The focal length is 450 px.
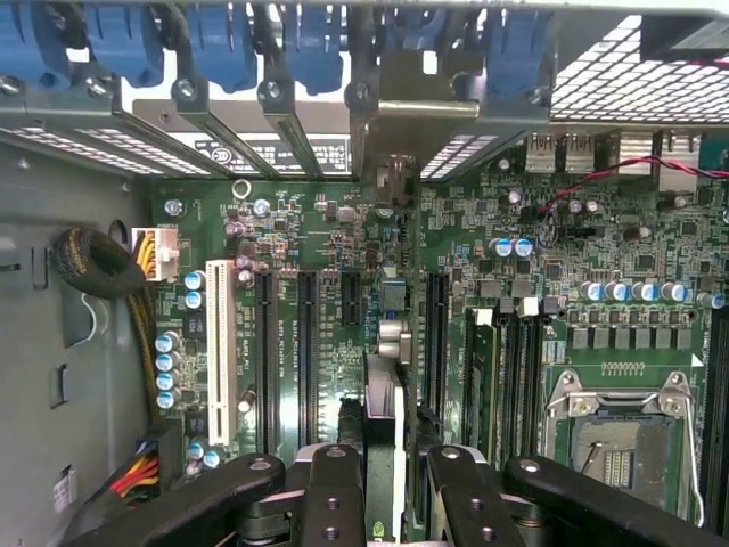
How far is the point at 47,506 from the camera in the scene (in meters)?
0.15

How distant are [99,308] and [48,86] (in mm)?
97

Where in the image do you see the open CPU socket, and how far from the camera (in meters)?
(621,439), 0.224 meters

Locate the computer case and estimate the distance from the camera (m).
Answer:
[70,331], 0.164 m

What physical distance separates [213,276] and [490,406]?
0.14 meters

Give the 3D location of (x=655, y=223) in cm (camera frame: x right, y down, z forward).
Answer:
(14.3, -2.7, 21.8)

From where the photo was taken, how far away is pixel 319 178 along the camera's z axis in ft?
0.68

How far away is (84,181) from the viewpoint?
0.17 m

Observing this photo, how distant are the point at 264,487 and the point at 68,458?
0.12 m

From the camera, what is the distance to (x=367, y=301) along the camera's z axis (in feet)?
0.71

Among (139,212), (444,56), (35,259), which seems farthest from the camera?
(139,212)

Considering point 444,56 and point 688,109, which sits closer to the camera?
point 444,56

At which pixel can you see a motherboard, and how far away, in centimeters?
[284, 239], 21.5 centimeters

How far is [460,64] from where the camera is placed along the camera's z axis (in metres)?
0.10

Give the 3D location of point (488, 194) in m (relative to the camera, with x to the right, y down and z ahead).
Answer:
(0.060, -0.041, 0.215)

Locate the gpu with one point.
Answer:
(383, 399)

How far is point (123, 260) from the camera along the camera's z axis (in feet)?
0.58

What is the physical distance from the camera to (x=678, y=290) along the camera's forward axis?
212 millimetres

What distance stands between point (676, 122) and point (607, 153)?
26mm

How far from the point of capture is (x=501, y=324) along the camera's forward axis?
208 mm

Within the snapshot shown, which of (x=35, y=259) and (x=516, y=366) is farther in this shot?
(x=516, y=366)
